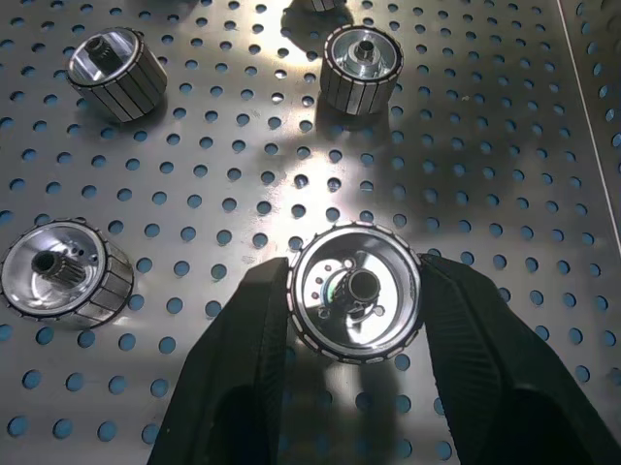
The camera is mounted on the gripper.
How far is the spot at pixel column 159, row 342 from where the picture was taken?
Answer: Roughly 6 inches.
Between the spot at pixel column 365, row 384 and the spot at pixel column 428, row 95, what's closest to the camera?
Answer: The spot at pixel column 365, row 384 is closer.
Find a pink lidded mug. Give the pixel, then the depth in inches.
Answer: I don't see a pink lidded mug.
Can you see a roller? Return a boolean.
Answer: true
